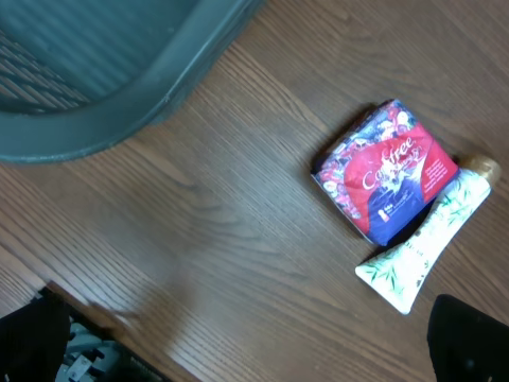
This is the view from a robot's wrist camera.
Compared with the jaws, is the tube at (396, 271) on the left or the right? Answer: right
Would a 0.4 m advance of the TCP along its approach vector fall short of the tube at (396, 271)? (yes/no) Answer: no
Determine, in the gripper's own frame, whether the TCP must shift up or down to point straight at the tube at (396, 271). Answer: down
